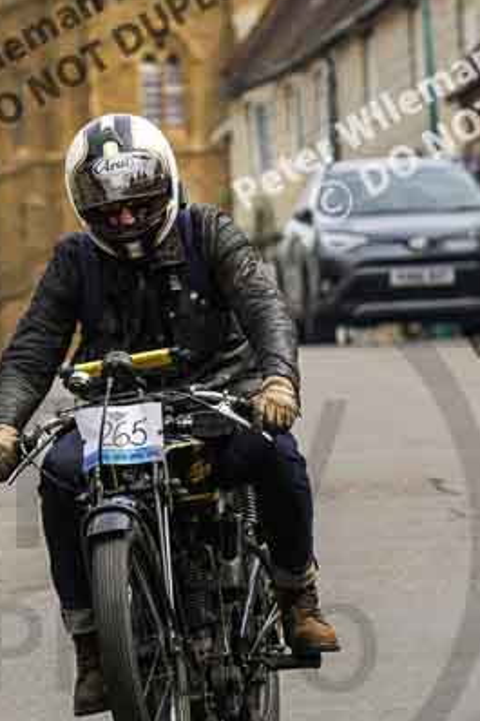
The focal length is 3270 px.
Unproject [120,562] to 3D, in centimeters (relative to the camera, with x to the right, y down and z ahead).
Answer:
(-29, 48, 782)

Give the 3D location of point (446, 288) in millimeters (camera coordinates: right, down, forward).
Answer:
(1947, -675, 30877)

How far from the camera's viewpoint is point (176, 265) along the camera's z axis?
28.2 feet

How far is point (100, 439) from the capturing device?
815 cm

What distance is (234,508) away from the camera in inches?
339

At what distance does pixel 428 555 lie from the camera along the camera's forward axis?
13.9 meters

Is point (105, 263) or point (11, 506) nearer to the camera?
point (105, 263)

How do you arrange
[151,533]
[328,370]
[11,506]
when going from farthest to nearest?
[328,370], [11,506], [151,533]

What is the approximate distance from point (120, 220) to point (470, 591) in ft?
14.9

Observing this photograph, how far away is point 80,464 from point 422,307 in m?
22.6

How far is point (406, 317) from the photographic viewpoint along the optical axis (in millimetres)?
30798

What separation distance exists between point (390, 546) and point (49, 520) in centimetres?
613

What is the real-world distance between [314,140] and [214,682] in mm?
66346

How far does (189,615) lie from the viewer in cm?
838

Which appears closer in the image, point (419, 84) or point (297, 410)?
point (297, 410)

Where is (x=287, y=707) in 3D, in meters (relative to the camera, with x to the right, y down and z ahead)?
(0.14, 1.06, 10.01)

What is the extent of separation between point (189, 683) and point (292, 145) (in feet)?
233

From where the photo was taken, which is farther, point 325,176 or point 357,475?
point 325,176

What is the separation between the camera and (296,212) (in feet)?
109

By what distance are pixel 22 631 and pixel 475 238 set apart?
19.2m

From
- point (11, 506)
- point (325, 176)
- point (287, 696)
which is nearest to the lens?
point (287, 696)

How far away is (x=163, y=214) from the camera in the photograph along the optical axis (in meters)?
8.48

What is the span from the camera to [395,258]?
30690 mm
